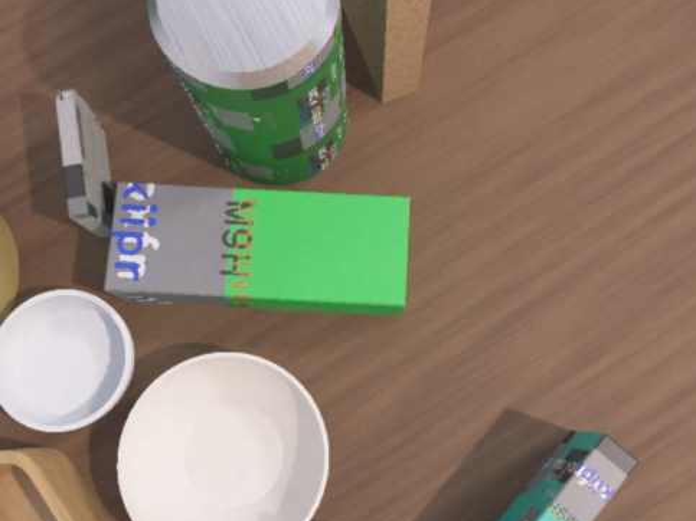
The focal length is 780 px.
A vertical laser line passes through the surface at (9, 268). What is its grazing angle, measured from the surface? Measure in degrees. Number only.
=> 0
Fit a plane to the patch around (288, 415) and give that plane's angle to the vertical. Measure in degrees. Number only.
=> 47
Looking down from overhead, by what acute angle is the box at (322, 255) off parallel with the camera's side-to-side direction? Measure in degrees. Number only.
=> 3
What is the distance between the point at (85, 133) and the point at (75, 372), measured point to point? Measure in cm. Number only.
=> 11
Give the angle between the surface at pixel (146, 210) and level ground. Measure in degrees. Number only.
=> 0
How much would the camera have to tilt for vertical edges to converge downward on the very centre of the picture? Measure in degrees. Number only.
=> 11
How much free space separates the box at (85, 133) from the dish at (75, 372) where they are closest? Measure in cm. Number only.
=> 3
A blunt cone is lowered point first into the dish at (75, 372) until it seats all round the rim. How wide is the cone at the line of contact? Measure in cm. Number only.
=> 6
